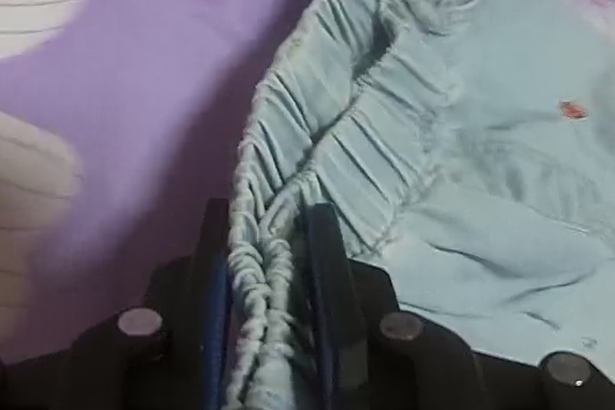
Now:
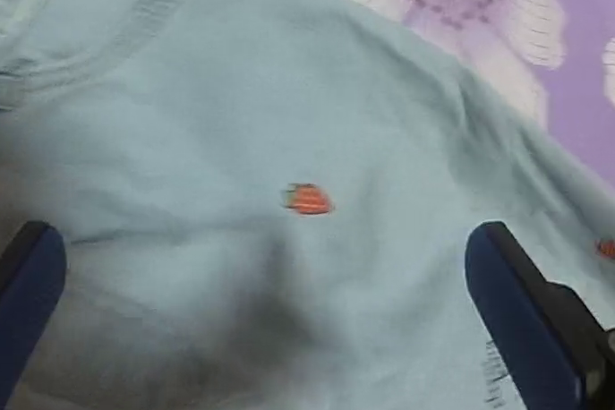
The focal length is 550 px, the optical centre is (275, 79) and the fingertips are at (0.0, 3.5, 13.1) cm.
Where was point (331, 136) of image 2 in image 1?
[573, 71]
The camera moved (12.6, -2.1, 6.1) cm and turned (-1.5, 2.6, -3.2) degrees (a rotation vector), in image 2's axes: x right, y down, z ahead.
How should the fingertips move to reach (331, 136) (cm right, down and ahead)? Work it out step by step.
Match in image 1: (573, 71)
Lens distortion: too large to triangulate
Depth by eye ≈ 18.4 cm
Right of the camera = (x − centre x) × depth / focal length = (331 − 275) × 18.4 / 550 = 1.9 cm
Down from the camera = (y − centre y) × depth / focal length = (136 − 79) × 18.4 / 550 = 1.9 cm
Offset = (right, down, depth) − fingertips = (1.9, 1.9, 18.4) − (0.0, 3.5, 13.1) = (1.9, -1.6, 5.3) cm
Between the fingers? no
